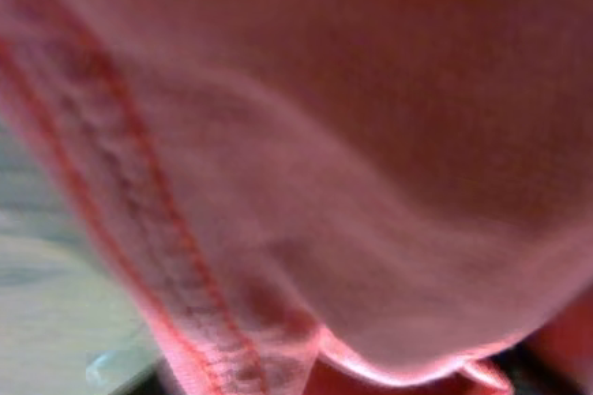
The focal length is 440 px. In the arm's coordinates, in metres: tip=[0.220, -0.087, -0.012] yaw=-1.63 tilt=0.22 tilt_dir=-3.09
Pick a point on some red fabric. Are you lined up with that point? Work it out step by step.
Red fabric: pixel (419, 162)
Spot straight below the gripper: (346, 360)
Error right in the picture ≈ 0.009 m
Error up in the picture ≈ 0.054 m
Picture right, in the arm's axes = (cos(yaw), sin(yaw)) = (cos(-1.63), sin(-1.63)) = (-0.059, -0.998)
Picture up, in the arm's axes = (-sin(yaw), cos(yaw)) = (0.998, -0.059)
Move = error right × picture right + error up × picture up = 0.009 × (-0.059, -0.998) + 0.054 × (0.998, -0.059) = (0.053, -0.012) m
Target = tip + move = (0.220, -0.087) + (0.053, -0.012) = (0.273, -0.099) m
Length of the move = √(0.053² + (-0.012)²) = 0.054 m
Lined up (within 0.02 m)? 0.054 ≥ 0.02, so no
